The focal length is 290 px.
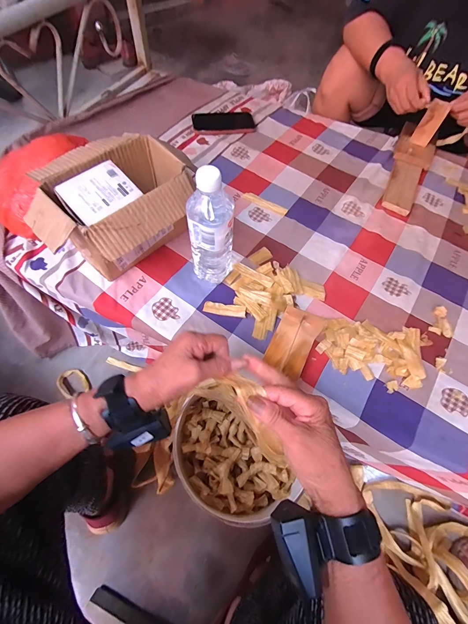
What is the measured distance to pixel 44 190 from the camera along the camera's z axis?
0.445 meters

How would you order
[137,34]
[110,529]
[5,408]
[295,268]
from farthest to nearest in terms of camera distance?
[137,34] → [110,529] → [295,268] → [5,408]

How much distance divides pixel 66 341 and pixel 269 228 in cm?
63.3

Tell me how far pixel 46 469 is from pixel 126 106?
88.6 cm

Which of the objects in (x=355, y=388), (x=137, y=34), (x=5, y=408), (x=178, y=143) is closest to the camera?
(x=5, y=408)

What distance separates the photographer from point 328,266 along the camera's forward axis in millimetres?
562

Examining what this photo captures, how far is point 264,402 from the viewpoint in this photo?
29.0 cm

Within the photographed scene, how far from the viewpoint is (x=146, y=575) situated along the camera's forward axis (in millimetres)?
615

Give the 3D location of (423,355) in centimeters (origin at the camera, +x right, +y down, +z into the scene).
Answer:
(31.7, 7.3, 48.6)

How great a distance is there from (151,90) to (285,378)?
930 mm

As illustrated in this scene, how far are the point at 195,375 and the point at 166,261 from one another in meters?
0.334

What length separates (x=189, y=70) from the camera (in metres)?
1.771

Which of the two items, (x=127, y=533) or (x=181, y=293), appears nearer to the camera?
(x=181, y=293)

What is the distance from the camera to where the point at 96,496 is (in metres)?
0.565

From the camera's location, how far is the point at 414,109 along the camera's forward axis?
683 millimetres

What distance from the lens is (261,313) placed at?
0.491m

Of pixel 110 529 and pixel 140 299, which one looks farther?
pixel 110 529

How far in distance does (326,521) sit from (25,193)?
2.148ft

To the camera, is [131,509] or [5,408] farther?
[131,509]

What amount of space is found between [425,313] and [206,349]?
41.5 cm

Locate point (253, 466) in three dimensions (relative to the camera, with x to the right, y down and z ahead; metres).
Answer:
(0.035, 0.281, 0.528)

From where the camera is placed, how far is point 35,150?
56.3cm

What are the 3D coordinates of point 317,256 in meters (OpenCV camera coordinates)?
(0.165, -0.110, 0.575)
